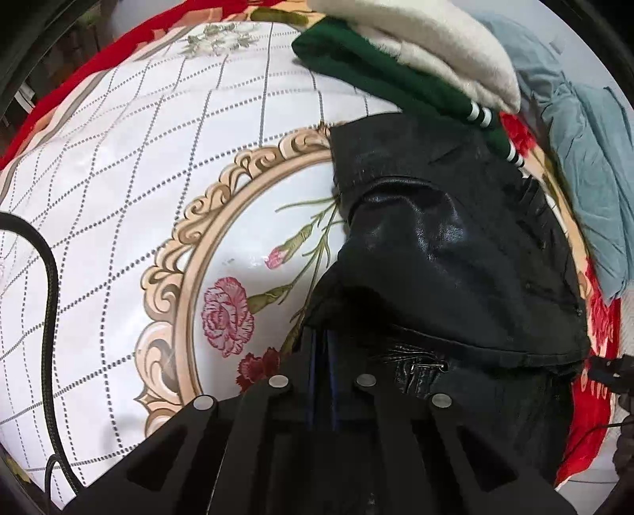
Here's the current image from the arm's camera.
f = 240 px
Give me the depth of the jacket at (456, 254). (Unit: cm) Number only. Answer: 16.2
Estimate depth: pixel (209, 365). (Unit: cm) Number only. Answer: 11.9
I'm wondering how far the jacket at (456, 254) is from pixel (364, 143). (Unit: cm) Number only. Answer: 11.6
Compute the norm of the vector from pixel (271, 353) to pixel (426, 325). (Unit: cm) Number only. Answer: 9.7
For the log: distance between pixel (422, 317) and pixel (461, 121), in cm? Number only. Answer: 29.0
